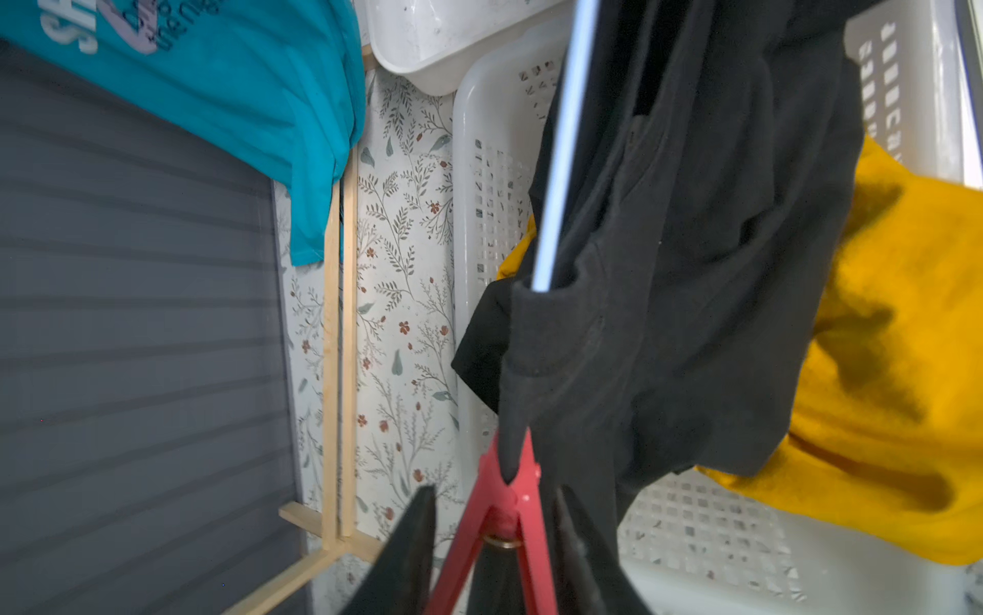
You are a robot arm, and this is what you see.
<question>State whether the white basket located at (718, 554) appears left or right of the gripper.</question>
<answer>That's right.</answer>
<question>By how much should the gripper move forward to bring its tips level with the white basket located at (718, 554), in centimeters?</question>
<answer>Roughly 6.6 cm.</answer>
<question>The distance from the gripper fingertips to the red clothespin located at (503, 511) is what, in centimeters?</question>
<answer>Roughly 0.7 cm.</answer>
